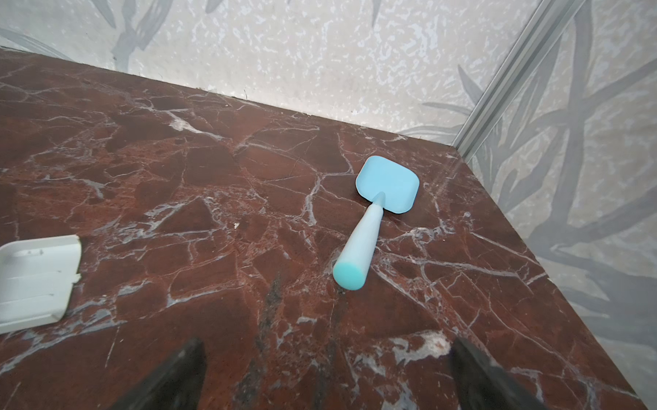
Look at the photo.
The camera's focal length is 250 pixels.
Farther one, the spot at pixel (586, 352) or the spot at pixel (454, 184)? the spot at pixel (454, 184)
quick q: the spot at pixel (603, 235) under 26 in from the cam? yes
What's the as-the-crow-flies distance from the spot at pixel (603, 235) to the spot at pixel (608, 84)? roughly 6.7 in
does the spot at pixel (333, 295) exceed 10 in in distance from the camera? no
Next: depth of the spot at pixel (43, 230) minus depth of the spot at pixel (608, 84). roughly -5.1 in
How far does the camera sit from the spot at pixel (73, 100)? roughly 11.0 in
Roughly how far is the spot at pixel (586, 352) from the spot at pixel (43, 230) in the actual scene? roughly 17.8 in
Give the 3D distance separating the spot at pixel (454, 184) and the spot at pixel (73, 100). roughly 19.4 in
